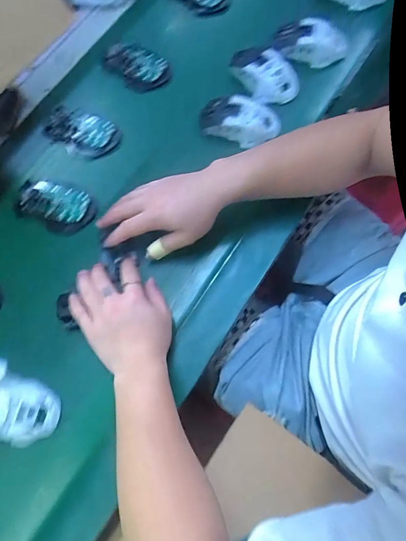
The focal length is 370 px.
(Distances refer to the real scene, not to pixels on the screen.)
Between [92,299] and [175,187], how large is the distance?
0.540 feet

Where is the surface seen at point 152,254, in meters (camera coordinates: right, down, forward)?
(-0.066, -0.021, 0.485)

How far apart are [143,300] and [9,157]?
1.097ft

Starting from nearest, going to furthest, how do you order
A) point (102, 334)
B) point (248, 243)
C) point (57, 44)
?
point (102, 334)
point (248, 243)
point (57, 44)

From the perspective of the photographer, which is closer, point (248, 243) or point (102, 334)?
point (102, 334)

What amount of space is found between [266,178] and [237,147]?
12.8cm

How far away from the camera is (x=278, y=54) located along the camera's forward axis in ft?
1.844

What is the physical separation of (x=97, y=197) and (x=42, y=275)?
13.4 cm

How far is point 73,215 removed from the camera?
53.0 cm

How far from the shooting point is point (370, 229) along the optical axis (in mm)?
584

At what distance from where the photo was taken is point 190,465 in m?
0.317

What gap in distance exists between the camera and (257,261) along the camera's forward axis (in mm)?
505

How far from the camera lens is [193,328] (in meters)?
0.490

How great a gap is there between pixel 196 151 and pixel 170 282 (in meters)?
0.222

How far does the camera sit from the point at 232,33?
61.0 cm

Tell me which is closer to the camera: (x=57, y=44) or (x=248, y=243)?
(x=248, y=243)

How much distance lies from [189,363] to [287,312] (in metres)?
0.185

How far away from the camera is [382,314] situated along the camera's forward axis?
0.333 m

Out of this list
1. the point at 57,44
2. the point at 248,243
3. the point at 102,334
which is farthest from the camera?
the point at 57,44

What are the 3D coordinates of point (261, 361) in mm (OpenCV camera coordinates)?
(82, 129, 530)

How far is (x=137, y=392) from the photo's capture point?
374mm

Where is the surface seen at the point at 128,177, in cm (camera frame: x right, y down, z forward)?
(-11.0, -13.8, 55.6)

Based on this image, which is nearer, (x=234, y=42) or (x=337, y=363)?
(x=337, y=363)
